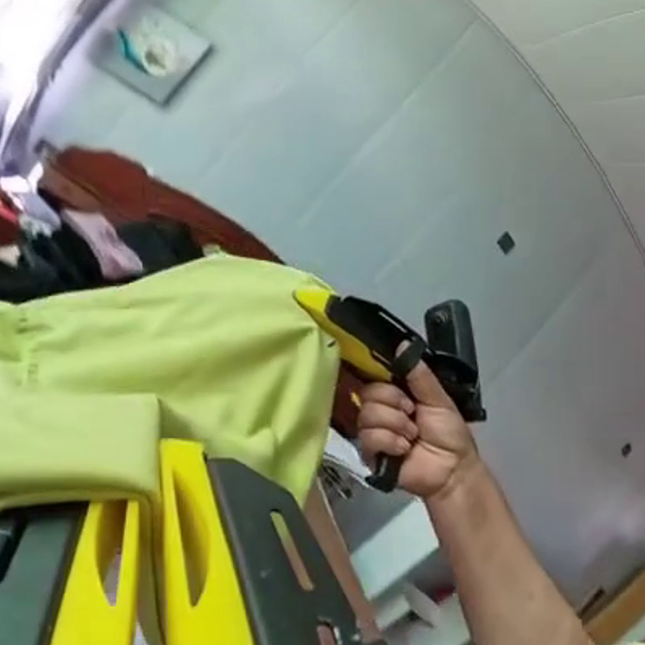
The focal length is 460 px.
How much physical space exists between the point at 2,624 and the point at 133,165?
2.12 m

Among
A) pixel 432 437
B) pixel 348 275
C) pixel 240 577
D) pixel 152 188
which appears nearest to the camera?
pixel 240 577

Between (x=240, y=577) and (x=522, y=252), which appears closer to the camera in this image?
(x=240, y=577)

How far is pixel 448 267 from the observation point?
2.39 meters

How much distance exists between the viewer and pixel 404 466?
0.38 meters

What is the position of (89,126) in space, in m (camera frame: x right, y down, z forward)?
(-0.984, -0.978, 1.917)

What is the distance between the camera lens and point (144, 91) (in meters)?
1.94

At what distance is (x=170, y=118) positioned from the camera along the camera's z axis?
6.561 ft

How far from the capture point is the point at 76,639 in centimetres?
5.2

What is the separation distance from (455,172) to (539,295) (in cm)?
77.4

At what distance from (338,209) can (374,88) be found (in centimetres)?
62.5

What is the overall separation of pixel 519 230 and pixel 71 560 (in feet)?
8.72

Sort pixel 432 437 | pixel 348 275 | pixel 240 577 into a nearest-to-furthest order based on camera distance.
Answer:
pixel 240 577 < pixel 432 437 < pixel 348 275

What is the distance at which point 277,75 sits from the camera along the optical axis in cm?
206.9

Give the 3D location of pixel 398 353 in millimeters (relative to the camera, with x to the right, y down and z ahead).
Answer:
(60, 22, 370)

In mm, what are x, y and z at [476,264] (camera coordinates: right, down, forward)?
(794, -317, 2417)

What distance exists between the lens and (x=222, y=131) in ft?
6.77

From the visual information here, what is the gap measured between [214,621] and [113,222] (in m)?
1.61

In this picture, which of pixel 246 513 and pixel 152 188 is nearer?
pixel 246 513

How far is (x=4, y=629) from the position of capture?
0.155ft

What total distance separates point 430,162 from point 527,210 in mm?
579

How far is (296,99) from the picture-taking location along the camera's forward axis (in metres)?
2.11

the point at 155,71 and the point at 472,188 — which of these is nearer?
the point at 155,71
